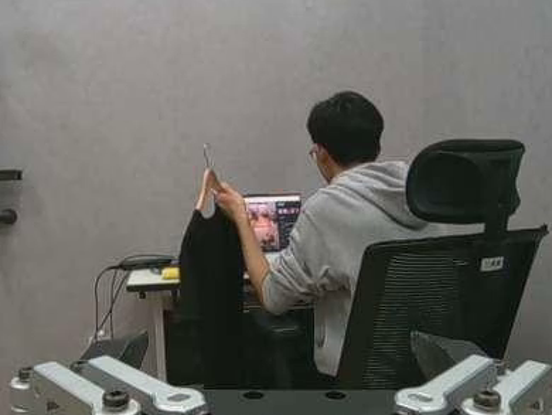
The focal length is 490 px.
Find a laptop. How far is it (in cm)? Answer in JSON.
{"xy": [271, 221], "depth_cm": 195.7}
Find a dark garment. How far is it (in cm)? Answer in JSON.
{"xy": [211, 298], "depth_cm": 128.1}
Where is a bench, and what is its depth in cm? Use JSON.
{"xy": [149, 282], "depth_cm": 162.7}
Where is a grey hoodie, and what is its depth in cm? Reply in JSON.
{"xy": [338, 232], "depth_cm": 114.7}
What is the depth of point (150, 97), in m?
2.02
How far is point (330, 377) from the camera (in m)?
1.21
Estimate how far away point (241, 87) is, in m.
2.08
